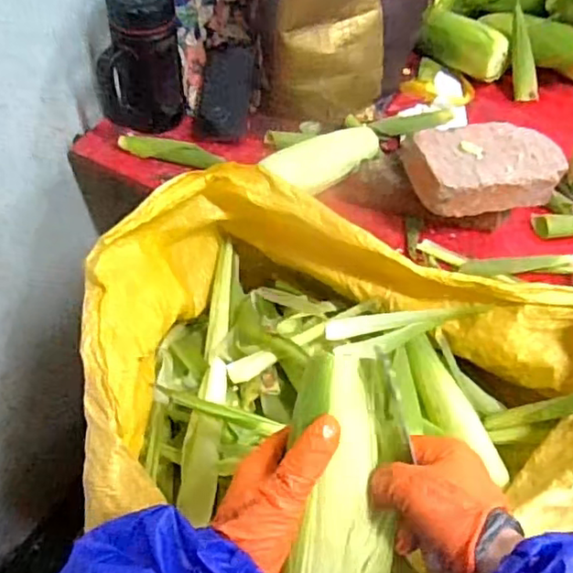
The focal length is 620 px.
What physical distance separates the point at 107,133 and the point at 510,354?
1.992ft

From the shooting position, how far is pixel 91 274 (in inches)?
23.21

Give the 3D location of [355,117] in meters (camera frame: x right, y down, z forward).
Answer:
(0.100, -0.243, 0.921)

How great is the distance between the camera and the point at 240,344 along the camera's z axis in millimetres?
735

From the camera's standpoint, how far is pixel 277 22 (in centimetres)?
79.1

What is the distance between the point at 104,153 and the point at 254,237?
0.839 feet

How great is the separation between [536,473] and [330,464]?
31.9 cm

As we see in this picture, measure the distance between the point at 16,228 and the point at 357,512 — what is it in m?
0.661

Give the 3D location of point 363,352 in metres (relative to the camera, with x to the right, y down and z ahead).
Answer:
(0.085, 0.074, 0.676)

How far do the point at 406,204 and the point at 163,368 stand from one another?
38.3cm

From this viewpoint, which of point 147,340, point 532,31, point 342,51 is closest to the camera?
point 147,340

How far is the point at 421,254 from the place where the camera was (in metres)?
0.797

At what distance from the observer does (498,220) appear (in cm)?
82.2

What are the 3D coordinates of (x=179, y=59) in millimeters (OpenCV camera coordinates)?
(-147, -309, 871)

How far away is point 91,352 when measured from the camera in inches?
20.59

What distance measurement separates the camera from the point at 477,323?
71.1 centimetres

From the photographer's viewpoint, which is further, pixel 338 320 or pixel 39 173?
pixel 39 173

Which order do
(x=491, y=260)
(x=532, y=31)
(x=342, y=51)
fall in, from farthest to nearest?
(x=532, y=31), (x=342, y=51), (x=491, y=260)

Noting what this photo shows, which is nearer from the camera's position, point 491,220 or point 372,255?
point 372,255

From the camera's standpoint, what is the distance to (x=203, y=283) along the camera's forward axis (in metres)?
0.797

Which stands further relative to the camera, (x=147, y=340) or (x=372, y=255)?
(x=372, y=255)

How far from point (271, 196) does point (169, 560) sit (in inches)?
17.91

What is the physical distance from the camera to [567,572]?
324 mm
